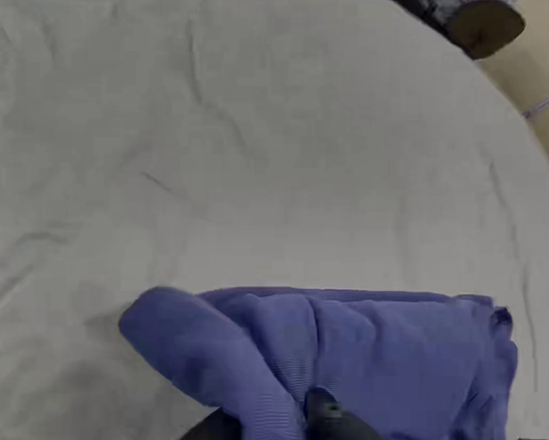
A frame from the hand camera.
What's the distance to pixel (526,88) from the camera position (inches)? 55.0
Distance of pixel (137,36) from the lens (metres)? 0.204
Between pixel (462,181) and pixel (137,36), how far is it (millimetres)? 363
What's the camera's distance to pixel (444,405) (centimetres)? 14.5
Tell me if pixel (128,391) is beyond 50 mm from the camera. yes
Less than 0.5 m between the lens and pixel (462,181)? yes
